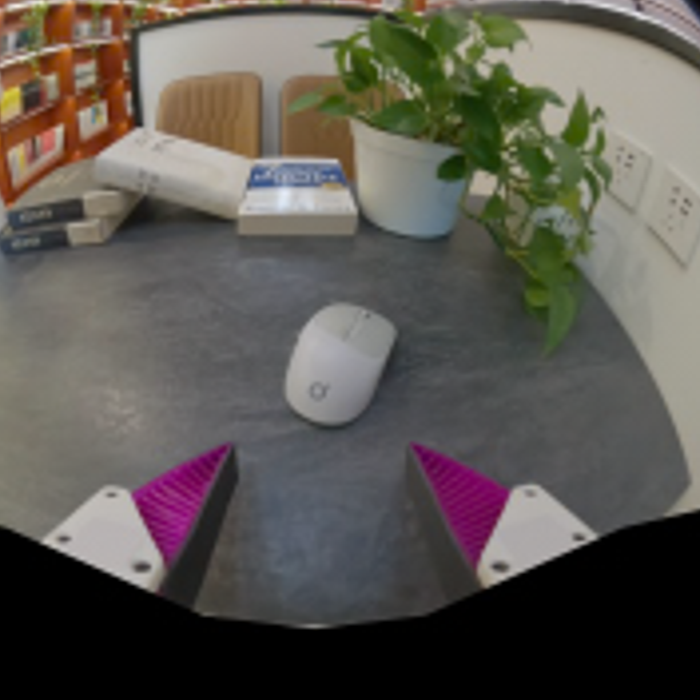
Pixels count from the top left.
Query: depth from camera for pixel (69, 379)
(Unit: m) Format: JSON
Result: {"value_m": 0.22}
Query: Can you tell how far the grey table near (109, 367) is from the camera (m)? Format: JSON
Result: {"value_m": 0.24}
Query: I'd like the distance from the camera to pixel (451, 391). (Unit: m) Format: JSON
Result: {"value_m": 0.26}
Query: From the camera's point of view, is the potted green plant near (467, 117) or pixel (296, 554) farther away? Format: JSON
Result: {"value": "potted green plant near (467, 117)"}
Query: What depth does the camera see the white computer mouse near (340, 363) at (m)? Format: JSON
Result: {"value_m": 0.23}
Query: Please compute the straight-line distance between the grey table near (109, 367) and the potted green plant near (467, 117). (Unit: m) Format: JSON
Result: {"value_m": 0.37}
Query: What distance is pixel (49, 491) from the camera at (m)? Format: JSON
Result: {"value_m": 0.16}
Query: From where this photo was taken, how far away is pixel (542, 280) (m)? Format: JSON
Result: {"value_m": 0.30}
